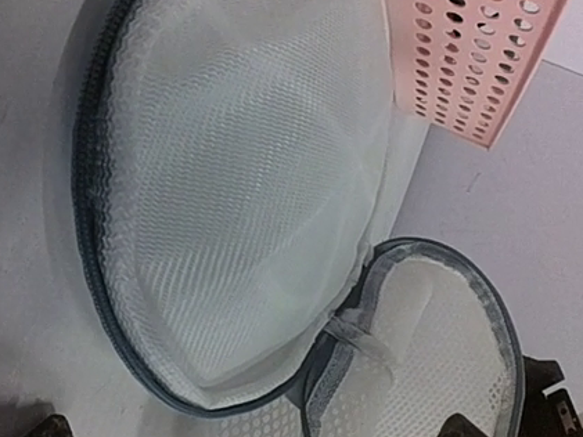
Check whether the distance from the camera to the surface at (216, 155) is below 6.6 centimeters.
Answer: No.
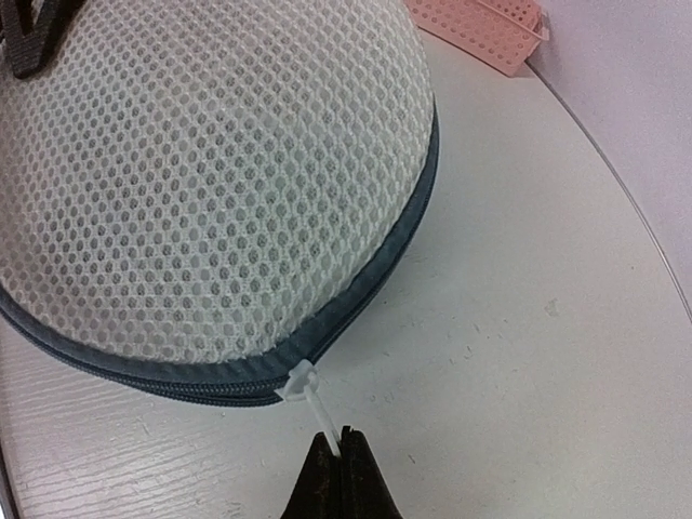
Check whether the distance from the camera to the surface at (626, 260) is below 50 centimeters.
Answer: Yes.
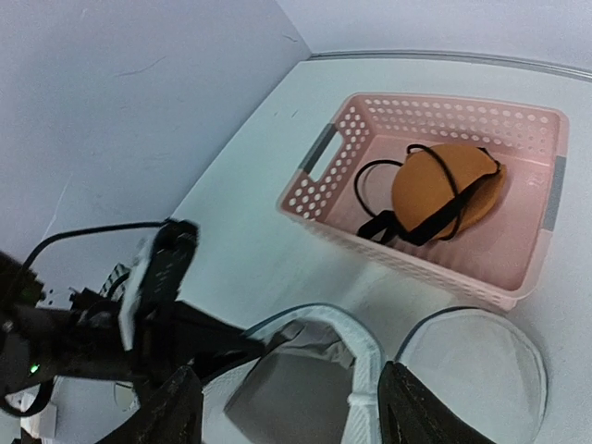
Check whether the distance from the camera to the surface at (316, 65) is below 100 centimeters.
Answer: Yes.
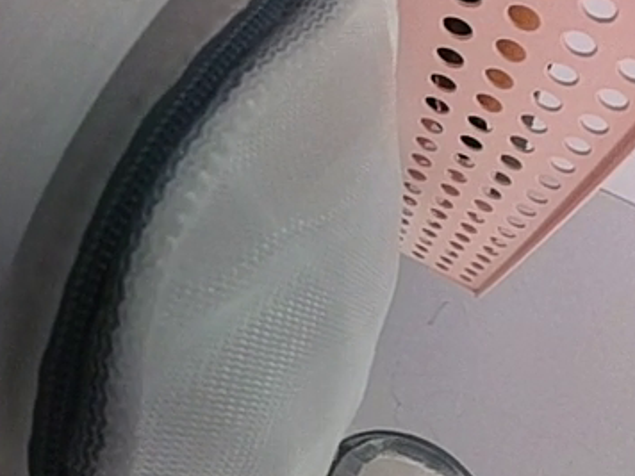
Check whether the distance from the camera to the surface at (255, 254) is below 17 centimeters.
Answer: Yes.
